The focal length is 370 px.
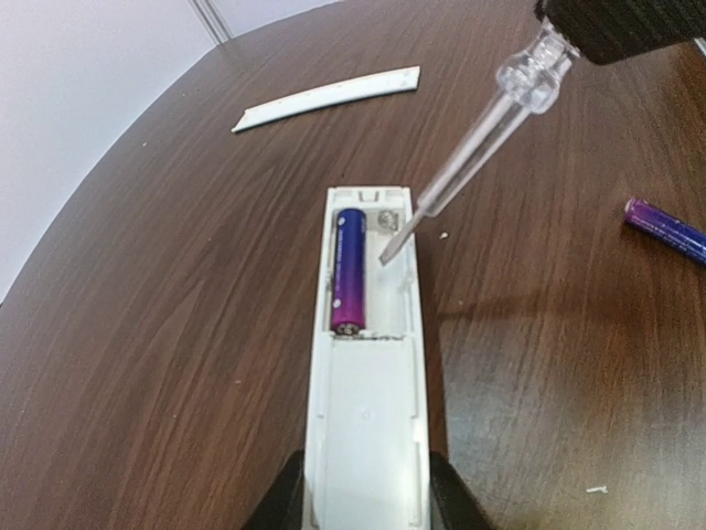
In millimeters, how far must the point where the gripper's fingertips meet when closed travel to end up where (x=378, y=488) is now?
19

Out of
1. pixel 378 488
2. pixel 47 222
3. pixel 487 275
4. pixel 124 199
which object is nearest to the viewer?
pixel 378 488

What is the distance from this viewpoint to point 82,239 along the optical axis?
11.79 inches

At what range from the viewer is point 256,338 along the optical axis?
5.75 inches

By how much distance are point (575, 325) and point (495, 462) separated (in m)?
0.049

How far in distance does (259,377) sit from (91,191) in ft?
1.366

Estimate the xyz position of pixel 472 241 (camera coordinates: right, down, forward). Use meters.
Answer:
(0.042, -0.013, 0.135)

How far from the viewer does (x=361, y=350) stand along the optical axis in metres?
0.094

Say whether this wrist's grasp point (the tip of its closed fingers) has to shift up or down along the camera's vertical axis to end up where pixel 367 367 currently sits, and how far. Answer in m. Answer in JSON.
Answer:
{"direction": "up", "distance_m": 0.030}

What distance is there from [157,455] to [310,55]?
0.359m

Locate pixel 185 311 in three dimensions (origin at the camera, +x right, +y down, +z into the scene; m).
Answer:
(-0.089, 0.018, 0.173)

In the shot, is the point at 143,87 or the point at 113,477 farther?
the point at 143,87

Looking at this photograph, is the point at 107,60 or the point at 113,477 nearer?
the point at 113,477

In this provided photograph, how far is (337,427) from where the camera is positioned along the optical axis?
83 millimetres

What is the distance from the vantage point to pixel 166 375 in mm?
153

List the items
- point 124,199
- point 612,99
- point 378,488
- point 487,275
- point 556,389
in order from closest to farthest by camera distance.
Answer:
1. point 378,488
2. point 556,389
3. point 487,275
4. point 612,99
5. point 124,199

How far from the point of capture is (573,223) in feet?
0.404

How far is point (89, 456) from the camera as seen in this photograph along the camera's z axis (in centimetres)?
14.3

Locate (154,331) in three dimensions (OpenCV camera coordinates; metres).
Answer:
(-0.109, 0.029, 0.174)

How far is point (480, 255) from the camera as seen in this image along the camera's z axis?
13.1cm

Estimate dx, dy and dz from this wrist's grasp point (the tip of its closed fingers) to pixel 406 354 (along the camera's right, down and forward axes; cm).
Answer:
(1.0, -3.3, 0.0)

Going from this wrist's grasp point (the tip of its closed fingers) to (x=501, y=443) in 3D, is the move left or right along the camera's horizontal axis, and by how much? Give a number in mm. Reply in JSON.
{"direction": "right", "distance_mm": 38}

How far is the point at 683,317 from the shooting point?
88 millimetres

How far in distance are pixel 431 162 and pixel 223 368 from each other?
13.1 centimetres

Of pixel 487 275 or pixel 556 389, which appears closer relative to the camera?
pixel 556 389

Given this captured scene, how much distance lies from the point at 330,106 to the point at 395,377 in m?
0.207

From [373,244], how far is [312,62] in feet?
0.897
